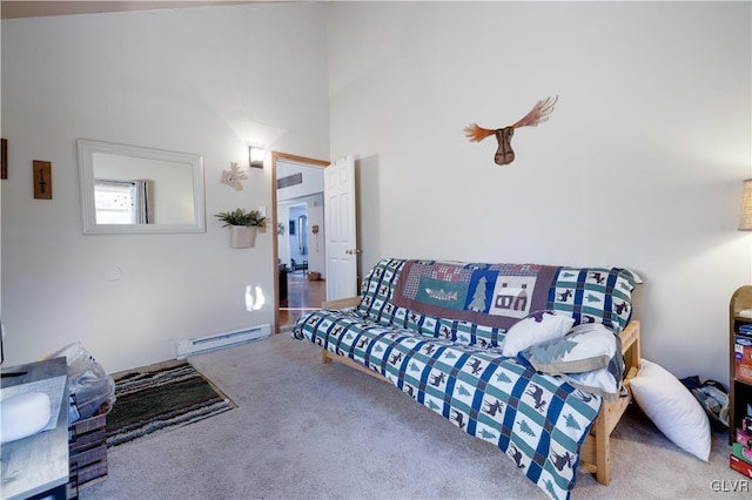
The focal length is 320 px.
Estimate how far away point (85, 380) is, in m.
1.45
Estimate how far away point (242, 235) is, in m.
3.23
